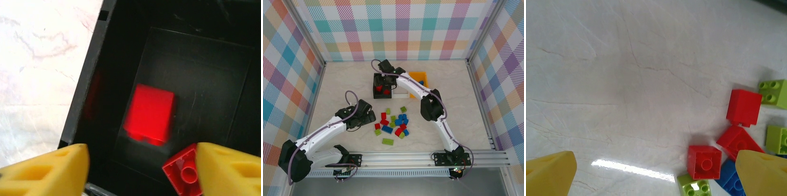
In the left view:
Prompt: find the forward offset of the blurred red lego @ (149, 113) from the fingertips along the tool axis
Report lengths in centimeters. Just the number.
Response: 4.9

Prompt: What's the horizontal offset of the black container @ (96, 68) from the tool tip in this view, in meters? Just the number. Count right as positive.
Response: -0.029

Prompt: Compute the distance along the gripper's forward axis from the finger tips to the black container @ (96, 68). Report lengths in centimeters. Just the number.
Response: 4.5

